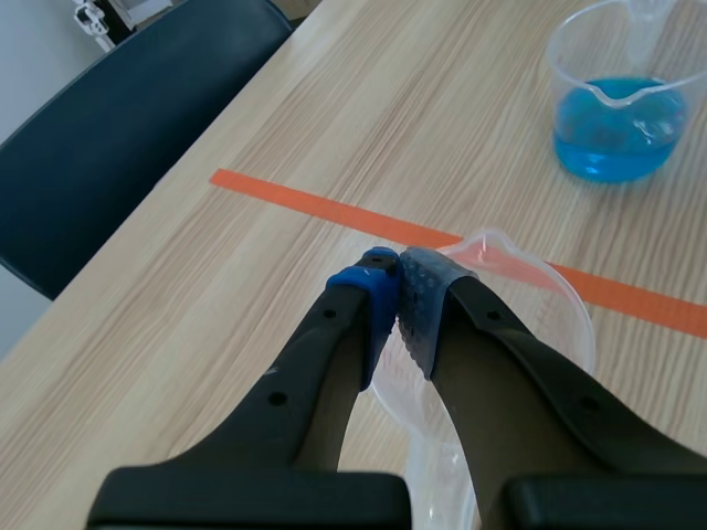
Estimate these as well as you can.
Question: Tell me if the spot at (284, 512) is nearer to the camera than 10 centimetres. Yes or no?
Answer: Yes.

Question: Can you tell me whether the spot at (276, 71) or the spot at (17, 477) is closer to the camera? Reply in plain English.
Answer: The spot at (17, 477) is closer.

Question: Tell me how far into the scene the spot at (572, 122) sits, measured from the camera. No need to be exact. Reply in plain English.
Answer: 28 centimetres or so.

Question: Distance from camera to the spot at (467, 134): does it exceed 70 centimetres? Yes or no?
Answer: No.

